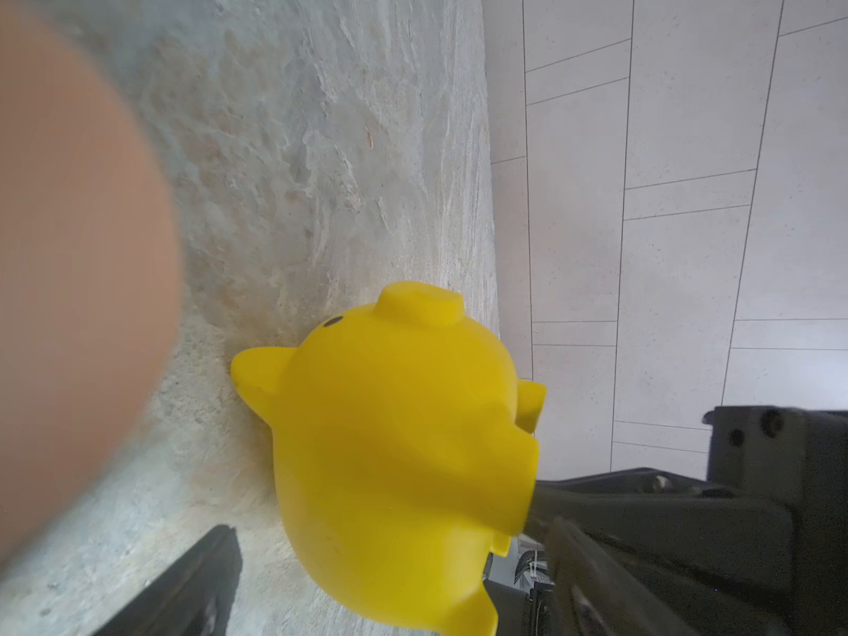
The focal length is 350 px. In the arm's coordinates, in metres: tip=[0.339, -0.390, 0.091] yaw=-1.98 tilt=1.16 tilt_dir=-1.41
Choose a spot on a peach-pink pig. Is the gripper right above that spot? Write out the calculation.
Peach-pink pig: pixel (29, 308)
Spot straight below the gripper: (325, 517)
Gap right in the image ≈ -0.053 m
Gap up in the image ≈ 0.056 m
Image right, in the arm's axes = (cos(yaw), sin(yaw)) = (cos(-1.98), sin(-1.98)) = (-0.398, -0.917)
Image up, in the arm's axes = (-sin(yaw), cos(yaw)) = (0.917, -0.398)
Move = gap right × image right + gap up × image up = -0.053 × (-0.398, -0.917) + 0.056 × (0.917, -0.398) = (0.072, 0.026) m
Target = tip + move = (0.339, -0.390) + (0.072, 0.026) = (0.411, -0.364) m
Distance to move = √(0.072² + 0.026²) = 0.077 m
Lined up (within 0.02 m)? 0.077 ≥ 0.02, so no
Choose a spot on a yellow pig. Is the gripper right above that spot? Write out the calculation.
Yellow pig: pixel (397, 451)
Spot straight below the gripper: (325, 517)
Gap right in the image ≈ 0.005 m
Gap up in the image ≈ 0.019 m
Image right, in the arm's axes = (cos(yaw), sin(yaw)) = (cos(-1.98), sin(-1.98)) = (-0.398, -0.917)
Image up, in the arm's axes = (-sin(yaw), cos(yaw)) = (0.917, -0.398)
Move = gap right × image right + gap up × image up = 0.005 × (-0.398, -0.917) + 0.019 × (0.917, -0.398) = (0.015, -0.012) m
Target = tip + move = (0.339, -0.390) + (0.015, -0.012) = (0.354, -0.402) m
Distance to move = √(0.015² + (-0.012)²) = 0.019 m
Lined up (within 0.02 m)? 0.019 < 0.02, so yes
